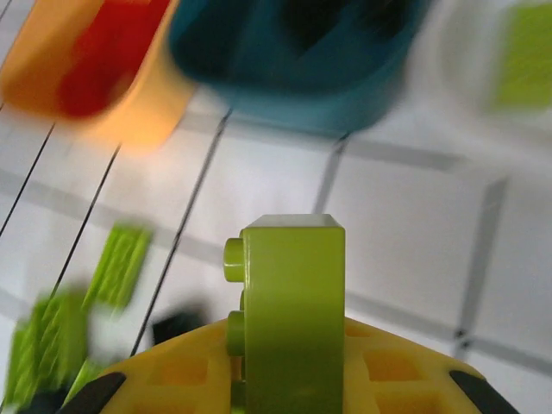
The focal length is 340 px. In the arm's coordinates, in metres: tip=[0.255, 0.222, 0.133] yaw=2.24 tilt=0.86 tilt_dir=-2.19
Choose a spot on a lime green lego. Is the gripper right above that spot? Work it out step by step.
Lime green lego: pixel (293, 293)
Where the gripper would land: (283, 336)
Gap right in the picture: about 0.012 m
Gap up in the picture: about 0.007 m
Picture right, in the arm's axes = (cos(yaw), sin(yaw)) = (cos(2.24), sin(2.24)) = (-0.620, 0.784)
Picture up, in the arm's axes = (-sin(yaw), cos(yaw)) = (-0.784, -0.620)
Move = gap right * picture right + gap up * picture up = 0.012 * (-0.620, 0.784) + 0.007 * (-0.784, -0.620) = (-0.013, 0.005) m
New position = tip + move = (0.255, 0.222) + (-0.013, 0.005) = (0.242, 0.227) m
Distance to move = sqrt((-0.013)^2 + 0.005^2) = 0.014 m
Lined up (within 0.02 m)? 0.014 < 0.02, so yes
